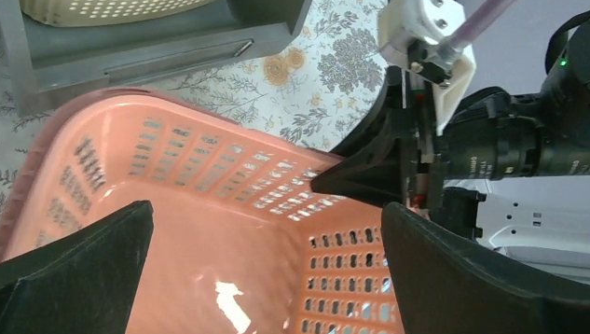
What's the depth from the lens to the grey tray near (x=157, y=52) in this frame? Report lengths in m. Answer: 0.353 m
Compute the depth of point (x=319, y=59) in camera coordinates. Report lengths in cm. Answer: 59.8 cm
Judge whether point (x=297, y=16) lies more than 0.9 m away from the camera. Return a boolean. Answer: false
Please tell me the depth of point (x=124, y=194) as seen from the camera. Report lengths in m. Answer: 0.375 m
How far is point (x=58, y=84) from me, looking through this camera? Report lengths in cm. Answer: 30.0 cm
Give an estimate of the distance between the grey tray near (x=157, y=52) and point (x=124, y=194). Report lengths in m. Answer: 0.137 m
